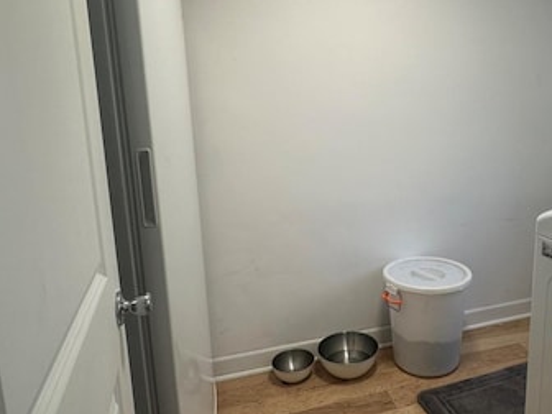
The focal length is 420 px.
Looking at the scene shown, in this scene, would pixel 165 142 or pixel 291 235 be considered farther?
pixel 291 235

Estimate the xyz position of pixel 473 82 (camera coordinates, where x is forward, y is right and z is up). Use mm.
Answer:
(2032, 1058, 667)

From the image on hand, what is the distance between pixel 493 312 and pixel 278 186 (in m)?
1.51

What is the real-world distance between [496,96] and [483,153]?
32cm

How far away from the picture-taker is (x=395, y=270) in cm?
206

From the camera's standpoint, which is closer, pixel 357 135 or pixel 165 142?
pixel 165 142

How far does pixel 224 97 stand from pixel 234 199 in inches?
18.2

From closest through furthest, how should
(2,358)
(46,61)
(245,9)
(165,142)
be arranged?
(2,358)
(46,61)
(165,142)
(245,9)

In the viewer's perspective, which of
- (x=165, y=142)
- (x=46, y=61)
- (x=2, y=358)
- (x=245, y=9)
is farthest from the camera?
(x=245, y=9)

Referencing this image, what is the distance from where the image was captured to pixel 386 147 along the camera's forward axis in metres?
2.05

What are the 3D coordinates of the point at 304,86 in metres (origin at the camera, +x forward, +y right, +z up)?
(1.94, 0.15, 0.57)

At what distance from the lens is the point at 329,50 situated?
1.91 meters

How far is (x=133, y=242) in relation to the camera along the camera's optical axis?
1.21 metres

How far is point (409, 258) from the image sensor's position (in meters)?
2.14

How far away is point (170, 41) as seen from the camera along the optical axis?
1.35 metres

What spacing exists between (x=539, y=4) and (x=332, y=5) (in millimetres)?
1188

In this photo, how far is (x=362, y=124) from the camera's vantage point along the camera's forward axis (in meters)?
2.00

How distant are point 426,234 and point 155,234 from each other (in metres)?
1.48

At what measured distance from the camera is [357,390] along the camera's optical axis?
1939mm

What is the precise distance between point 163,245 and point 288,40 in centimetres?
114

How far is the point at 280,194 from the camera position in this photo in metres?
2.05

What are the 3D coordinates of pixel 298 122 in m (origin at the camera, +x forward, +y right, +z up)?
(1.97, 0.12, 0.40)

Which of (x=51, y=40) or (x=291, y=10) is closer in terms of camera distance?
(x=51, y=40)
